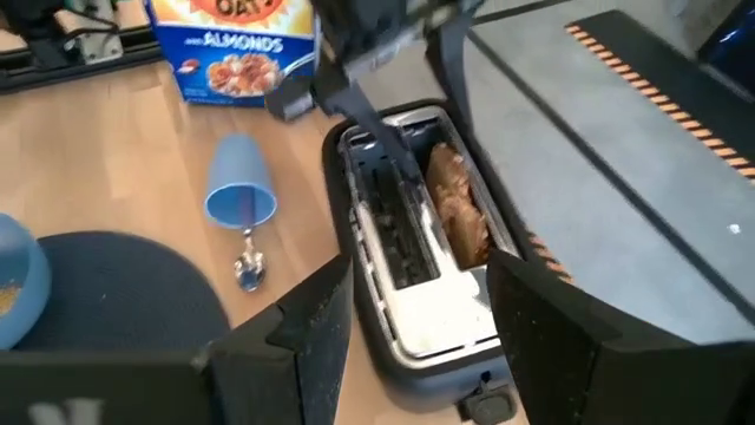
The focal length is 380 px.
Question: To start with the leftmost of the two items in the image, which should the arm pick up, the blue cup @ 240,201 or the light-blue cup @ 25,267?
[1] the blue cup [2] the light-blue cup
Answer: 2

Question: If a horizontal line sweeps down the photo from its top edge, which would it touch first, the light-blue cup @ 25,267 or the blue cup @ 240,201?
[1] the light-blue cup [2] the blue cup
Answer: 2

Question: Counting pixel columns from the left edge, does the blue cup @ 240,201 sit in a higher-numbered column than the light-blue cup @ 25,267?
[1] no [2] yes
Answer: 2

